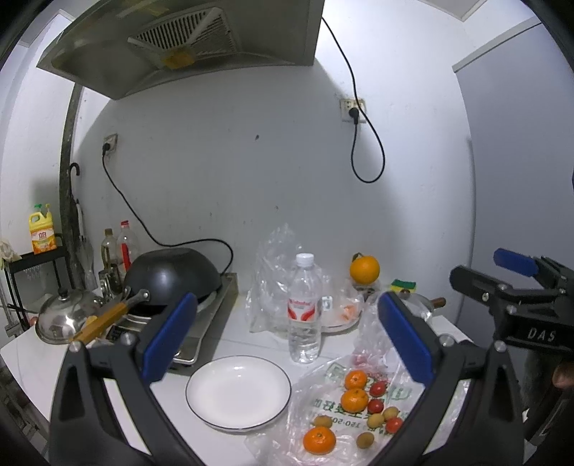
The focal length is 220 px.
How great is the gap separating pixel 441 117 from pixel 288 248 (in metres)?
0.831

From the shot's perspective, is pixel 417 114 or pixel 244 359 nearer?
pixel 244 359

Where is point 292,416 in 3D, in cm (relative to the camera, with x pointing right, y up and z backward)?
(1.0, -25.7, -22.5)

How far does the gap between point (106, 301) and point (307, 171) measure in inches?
33.36

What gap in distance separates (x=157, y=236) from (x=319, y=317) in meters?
0.671

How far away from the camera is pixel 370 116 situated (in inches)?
26.14

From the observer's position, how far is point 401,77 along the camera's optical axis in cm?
63.0

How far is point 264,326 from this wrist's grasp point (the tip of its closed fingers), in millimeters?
448

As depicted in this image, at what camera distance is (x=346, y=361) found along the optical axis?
0.349 meters

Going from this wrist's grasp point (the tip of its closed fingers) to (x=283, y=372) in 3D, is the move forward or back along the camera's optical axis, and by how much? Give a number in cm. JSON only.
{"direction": "forward", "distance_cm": 20.2}

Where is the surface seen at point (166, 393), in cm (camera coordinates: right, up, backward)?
(-21.8, -29.8, -27.8)

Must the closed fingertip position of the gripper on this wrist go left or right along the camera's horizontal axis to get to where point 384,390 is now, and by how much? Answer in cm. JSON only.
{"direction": "right", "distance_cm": 17.0}

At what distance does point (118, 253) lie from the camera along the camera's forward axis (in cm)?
61.2

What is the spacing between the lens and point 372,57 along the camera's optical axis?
0.622m

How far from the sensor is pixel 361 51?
61.9 cm

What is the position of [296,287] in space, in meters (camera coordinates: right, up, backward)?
(0.020, -0.100, -0.383)

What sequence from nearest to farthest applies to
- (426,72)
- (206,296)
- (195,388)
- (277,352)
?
(195,388)
(277,352)
(206,296)
(426,72)

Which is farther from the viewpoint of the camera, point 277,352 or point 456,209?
point 456,209

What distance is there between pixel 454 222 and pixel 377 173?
0.414m

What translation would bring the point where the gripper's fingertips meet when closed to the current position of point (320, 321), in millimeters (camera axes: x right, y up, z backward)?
(68, -139, -264)

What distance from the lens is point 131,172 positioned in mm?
706

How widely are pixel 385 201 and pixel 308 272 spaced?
18.69 inches

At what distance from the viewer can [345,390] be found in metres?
0.305

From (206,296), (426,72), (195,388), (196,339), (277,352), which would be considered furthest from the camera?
(426,72)

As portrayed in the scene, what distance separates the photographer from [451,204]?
69.7 centimetres

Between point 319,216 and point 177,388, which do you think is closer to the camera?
point 177,388

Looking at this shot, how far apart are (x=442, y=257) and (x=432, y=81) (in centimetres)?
76.3
